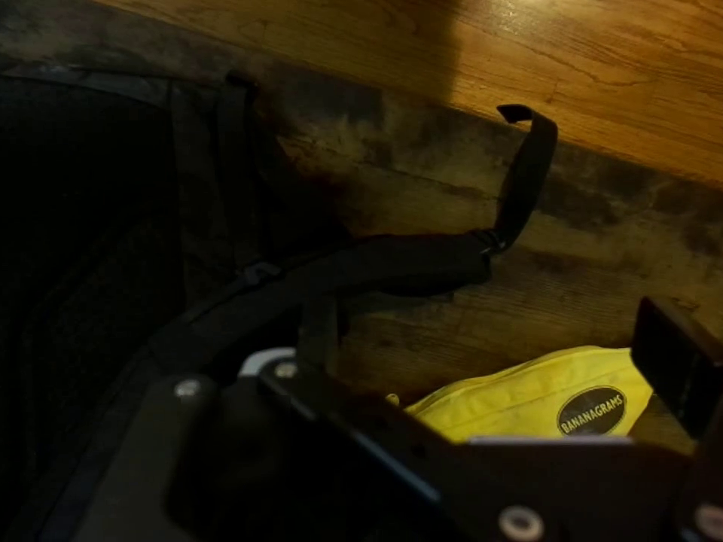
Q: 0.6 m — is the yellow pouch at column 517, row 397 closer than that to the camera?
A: yes
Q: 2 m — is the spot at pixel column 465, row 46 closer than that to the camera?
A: yes
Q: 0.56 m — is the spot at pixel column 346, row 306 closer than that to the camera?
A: yes
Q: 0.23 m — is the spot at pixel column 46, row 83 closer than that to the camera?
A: no
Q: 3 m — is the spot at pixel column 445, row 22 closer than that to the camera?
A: yes
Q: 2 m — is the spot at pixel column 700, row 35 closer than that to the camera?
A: yes
